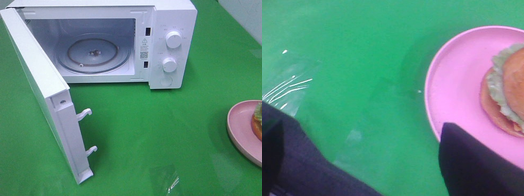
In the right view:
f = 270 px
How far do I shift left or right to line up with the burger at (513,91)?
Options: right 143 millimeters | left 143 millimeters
right 143 millimeters
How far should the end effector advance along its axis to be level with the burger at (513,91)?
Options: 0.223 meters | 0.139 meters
0.139 meters
